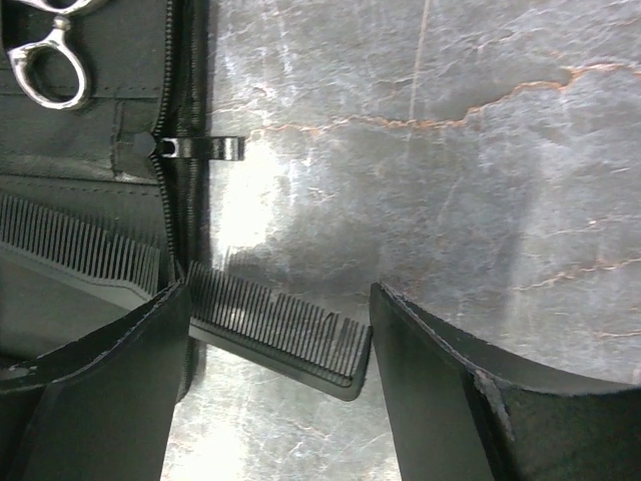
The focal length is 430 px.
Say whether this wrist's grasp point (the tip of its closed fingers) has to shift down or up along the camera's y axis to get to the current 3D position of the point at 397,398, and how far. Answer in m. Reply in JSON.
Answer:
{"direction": "down", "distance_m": 0.024}

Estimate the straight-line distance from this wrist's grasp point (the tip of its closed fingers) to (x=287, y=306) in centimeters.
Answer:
1.3

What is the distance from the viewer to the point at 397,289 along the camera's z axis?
154 mm

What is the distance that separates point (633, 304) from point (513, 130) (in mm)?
65

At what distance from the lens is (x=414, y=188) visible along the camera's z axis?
0.483ft

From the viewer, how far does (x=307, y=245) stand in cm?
15.8

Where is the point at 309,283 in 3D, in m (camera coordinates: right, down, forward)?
(-0.004, 0.016, 0.160)

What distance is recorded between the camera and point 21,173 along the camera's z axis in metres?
0.169

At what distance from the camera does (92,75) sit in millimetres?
156

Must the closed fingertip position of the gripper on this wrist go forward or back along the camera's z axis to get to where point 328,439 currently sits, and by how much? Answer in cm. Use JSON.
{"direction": "forward", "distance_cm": 2.0}

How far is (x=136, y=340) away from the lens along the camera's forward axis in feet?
0.301

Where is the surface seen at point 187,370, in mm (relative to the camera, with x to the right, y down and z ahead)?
(-55, 54, 174)

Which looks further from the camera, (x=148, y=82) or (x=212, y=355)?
(x=212, y=355)

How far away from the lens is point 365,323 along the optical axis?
0.519ft

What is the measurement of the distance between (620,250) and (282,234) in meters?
0.107

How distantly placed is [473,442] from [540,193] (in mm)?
94

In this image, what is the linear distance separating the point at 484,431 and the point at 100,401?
0.211 feet

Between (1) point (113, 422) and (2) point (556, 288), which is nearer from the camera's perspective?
(1) point (113, 422)

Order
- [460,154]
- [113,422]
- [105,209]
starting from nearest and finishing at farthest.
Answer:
[113,422], [460,154], [105,209]

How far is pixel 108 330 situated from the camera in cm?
9.6

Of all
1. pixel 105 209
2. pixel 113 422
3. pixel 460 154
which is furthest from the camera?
pixel 105 209

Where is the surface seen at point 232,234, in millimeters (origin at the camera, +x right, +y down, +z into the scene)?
(-34, -2, 163)

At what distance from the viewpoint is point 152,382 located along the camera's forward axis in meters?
0.102

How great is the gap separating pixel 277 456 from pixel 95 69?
0.168m

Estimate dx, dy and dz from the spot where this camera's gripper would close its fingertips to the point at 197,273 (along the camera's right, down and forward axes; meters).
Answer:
(-0.033, -0.005, 0.015)

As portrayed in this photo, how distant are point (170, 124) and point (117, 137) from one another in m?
0.024

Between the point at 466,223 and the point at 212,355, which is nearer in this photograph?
the point at 466,223
